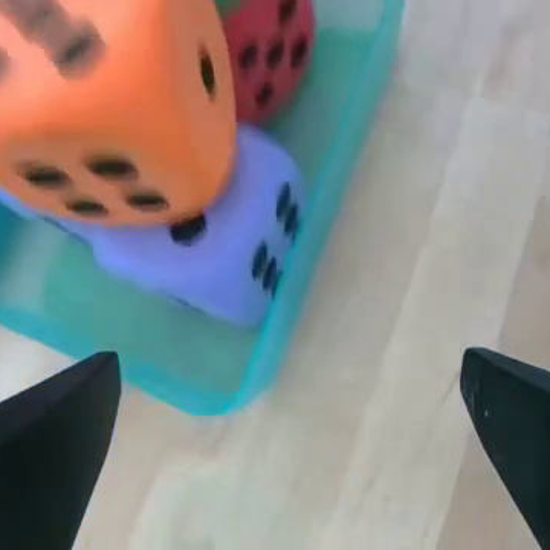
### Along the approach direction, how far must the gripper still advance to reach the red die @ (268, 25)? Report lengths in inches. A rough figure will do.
6 inches

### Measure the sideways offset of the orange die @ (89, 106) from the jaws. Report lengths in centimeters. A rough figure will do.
5 centimeters to the left

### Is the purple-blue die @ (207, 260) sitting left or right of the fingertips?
left

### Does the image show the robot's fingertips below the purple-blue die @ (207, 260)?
yep

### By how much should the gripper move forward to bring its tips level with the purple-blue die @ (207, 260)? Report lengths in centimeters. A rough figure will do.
9 centimeters

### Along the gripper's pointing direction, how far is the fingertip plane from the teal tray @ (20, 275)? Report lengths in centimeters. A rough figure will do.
21 centimeters

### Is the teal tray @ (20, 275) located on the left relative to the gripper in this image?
yep

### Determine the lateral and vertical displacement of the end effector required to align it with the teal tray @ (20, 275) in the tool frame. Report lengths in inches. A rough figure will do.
6 inches to the left; 2 inches down

